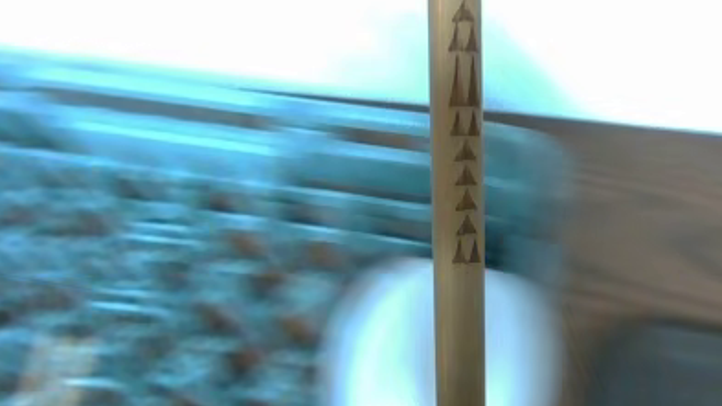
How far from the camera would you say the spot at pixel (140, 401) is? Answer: Approx. 0.367 metres.
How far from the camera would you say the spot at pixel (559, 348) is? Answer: Approx. 0.358 metres.
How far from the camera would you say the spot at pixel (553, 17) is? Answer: Approx. 0.379 metres.
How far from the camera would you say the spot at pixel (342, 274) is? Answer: Approx. 0.392 metres.
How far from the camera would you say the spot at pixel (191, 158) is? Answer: Approx. 0.421 metres.
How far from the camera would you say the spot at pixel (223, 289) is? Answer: Approx. 0.398 metres.
